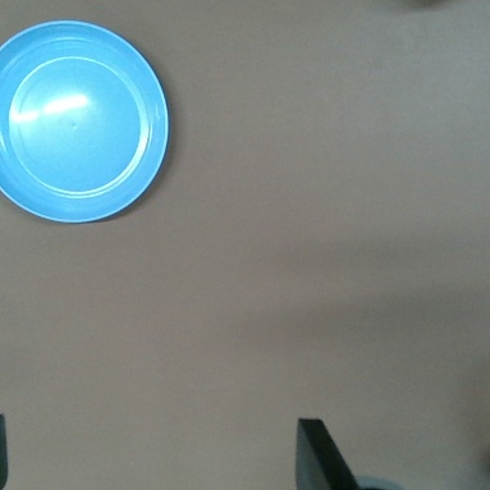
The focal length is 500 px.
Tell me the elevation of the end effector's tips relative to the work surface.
About 38.8 cm
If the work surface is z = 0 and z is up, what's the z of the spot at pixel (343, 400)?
About 0.0 cm
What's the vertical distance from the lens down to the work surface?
About 53.9 cm
